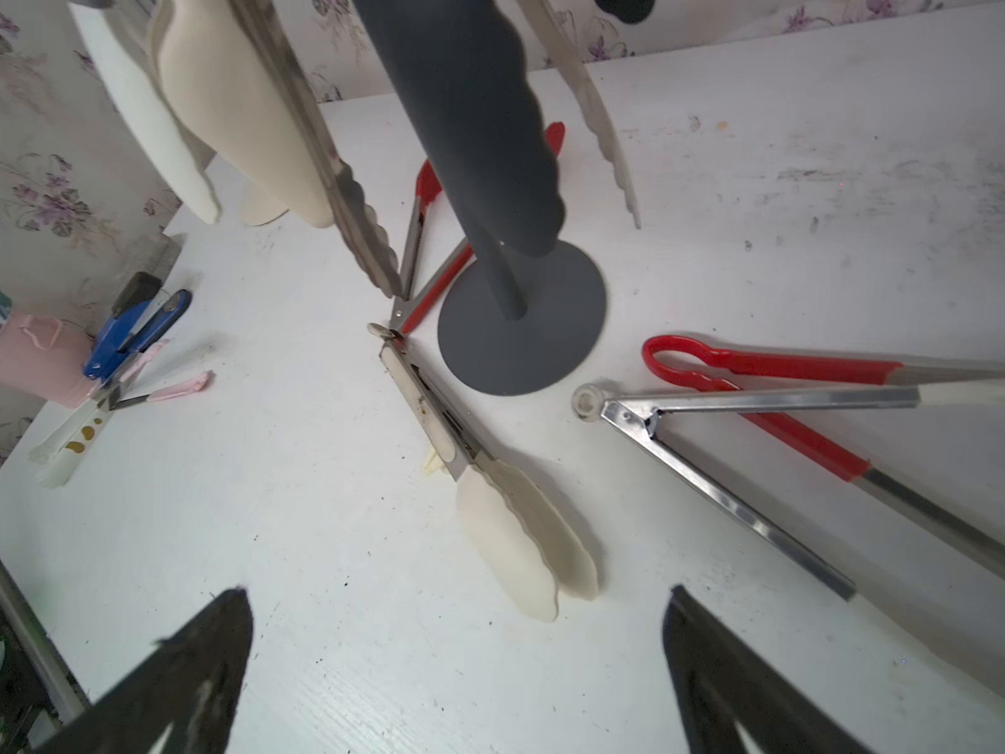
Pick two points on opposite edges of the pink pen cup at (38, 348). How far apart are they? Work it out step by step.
True size ≈ 8.9 cm
Edge pixels: (24, 390), (49, 317)
Apparent size = sqrt((49 - 24)^2 + (390 - 317)^2) = 77 px
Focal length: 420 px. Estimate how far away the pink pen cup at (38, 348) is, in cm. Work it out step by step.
Depth = focal length * true size / apparent size = 420 * 8.9 / 77 = 48.5 cm
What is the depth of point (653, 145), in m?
0.369
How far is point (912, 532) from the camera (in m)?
0.204
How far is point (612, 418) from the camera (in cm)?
27.0
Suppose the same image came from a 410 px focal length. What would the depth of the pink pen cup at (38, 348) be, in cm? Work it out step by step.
Depth = focal length * true size / apparent size = 410 * 8.9 / 77 = 47.4 cm
